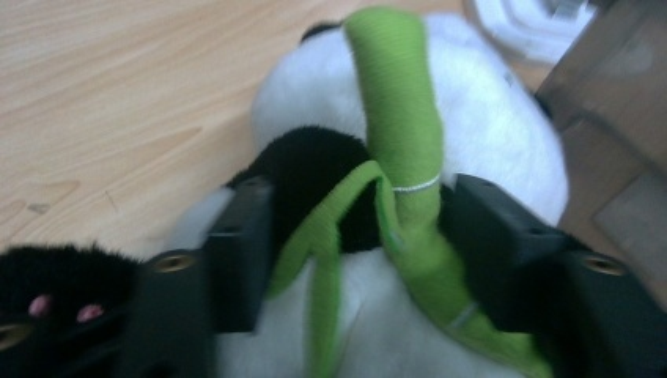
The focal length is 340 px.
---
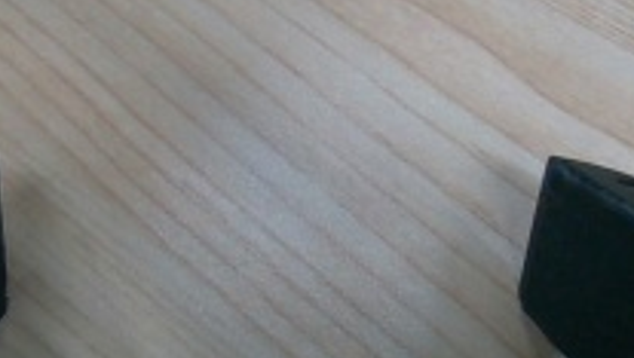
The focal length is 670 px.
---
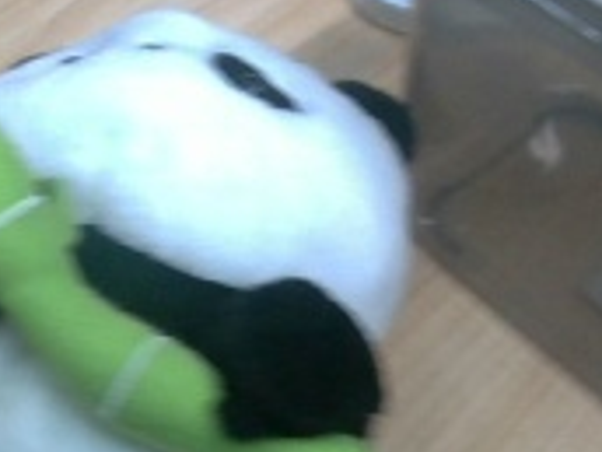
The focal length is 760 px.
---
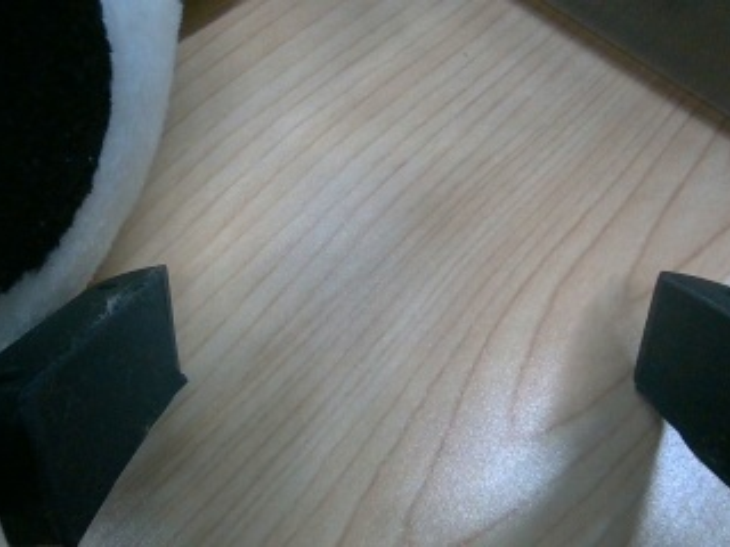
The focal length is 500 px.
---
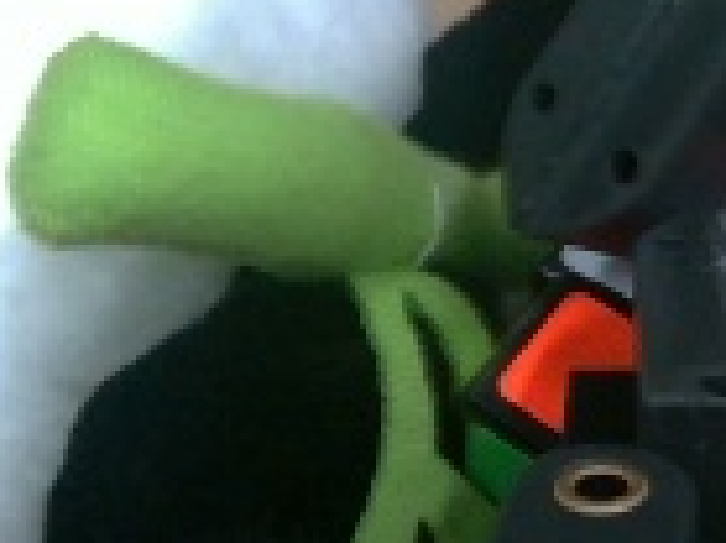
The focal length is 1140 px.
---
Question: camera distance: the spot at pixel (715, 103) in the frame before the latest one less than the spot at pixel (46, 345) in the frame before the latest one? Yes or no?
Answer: no

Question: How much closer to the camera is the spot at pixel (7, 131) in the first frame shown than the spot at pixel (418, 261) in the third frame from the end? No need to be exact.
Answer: 9 cm

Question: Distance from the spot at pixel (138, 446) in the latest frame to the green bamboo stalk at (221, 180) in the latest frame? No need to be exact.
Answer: 4 cm

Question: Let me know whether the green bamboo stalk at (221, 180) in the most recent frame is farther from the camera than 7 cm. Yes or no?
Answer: yes

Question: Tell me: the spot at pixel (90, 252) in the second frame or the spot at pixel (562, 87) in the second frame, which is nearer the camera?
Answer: the spot at pixel (90, 252) in the second frame

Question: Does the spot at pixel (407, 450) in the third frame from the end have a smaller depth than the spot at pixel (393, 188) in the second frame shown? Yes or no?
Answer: no

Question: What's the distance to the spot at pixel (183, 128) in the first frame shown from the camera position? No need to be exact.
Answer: 21 cm

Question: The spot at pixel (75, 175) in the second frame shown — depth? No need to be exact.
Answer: 11 cm

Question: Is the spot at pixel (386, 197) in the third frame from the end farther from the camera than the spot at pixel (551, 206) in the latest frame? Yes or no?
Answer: yes

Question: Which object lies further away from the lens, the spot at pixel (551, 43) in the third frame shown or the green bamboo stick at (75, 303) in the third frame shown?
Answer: the spot at pixel (551, 43) in the third frame shown

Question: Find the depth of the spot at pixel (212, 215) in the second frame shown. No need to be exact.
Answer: 11 cm

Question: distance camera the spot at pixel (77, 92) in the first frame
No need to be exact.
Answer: 22 cm

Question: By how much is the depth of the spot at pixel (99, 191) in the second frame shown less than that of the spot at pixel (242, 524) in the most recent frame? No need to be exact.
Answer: 2 cm

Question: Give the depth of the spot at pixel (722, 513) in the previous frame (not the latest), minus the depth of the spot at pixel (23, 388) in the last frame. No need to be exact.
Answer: -5 cm

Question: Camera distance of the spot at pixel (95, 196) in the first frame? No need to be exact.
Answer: 19 cm

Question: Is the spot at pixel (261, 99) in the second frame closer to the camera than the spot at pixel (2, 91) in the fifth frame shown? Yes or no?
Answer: yes

